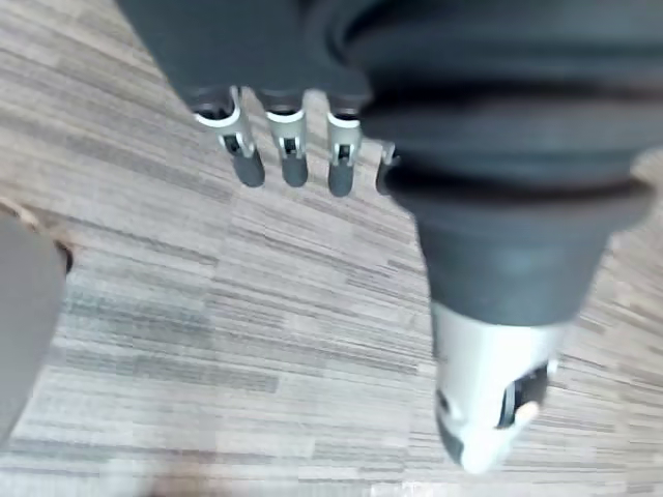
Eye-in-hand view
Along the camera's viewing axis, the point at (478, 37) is 4.4 cm out.
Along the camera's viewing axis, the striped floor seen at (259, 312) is 55.3 cm out.
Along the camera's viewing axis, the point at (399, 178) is 6.2 cm out.
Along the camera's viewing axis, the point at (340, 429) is 58.4 cm out.
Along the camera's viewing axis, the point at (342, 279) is 62.1 cm out.
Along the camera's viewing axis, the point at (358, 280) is 63.5 cm out.
